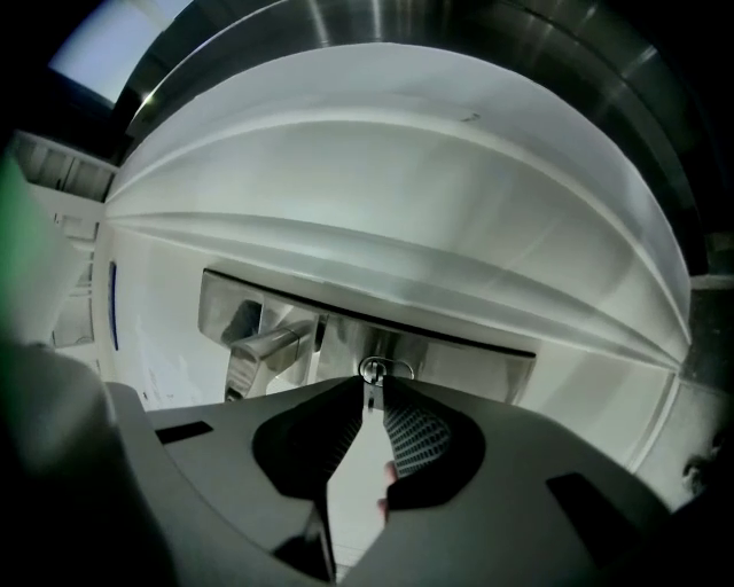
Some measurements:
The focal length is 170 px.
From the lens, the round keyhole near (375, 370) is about 11.5 centimeters away.
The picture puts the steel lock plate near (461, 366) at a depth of 11.1 centimeters.
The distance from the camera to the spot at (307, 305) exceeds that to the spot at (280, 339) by 2.4 centimeters.
